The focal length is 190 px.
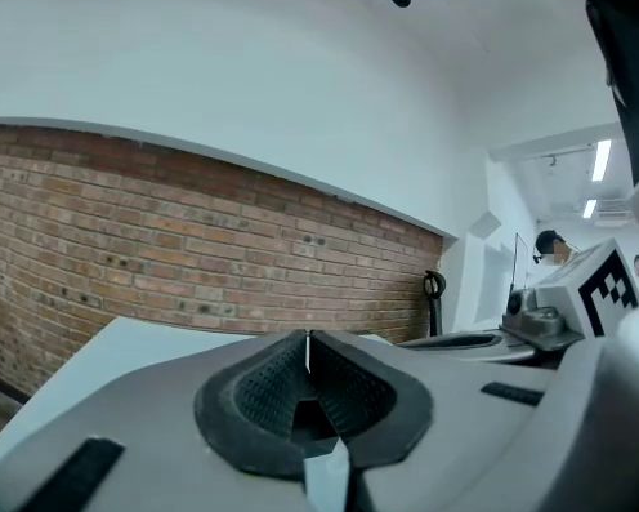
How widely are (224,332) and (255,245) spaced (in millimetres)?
375

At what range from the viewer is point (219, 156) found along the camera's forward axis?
0.58 m

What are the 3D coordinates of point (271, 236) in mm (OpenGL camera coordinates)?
(-199, 78, -781)

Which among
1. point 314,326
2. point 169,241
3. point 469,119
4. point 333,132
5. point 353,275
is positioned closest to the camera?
point 169,241

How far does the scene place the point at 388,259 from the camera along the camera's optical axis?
112.0 centimetres

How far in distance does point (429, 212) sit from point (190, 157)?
4.142 ft

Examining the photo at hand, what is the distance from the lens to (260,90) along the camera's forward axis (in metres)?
0.56

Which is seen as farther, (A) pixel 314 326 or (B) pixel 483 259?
(B) pixel 483 259

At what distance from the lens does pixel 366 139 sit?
31.89 inches

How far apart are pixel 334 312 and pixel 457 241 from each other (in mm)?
1098

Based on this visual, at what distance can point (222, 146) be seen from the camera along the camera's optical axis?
0.53 metres

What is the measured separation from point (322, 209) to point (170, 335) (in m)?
0.80

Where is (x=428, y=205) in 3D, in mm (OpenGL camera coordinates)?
(657, 290, -1068)

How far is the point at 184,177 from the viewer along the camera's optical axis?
59.4 centimetres

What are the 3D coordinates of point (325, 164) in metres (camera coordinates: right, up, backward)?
(0.026, 0.362, -0.720)

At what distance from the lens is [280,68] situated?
0.58 m

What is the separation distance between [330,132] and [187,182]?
60.9 centimetres

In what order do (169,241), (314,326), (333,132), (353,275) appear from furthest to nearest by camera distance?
(353,275), (314,326), (333,132), (169,241)

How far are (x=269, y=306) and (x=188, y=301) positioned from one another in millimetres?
325

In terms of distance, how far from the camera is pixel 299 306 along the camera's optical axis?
2.843 ft

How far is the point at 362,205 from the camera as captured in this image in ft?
3.27

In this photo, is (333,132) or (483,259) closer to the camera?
(333,132)

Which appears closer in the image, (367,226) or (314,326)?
(314,326)
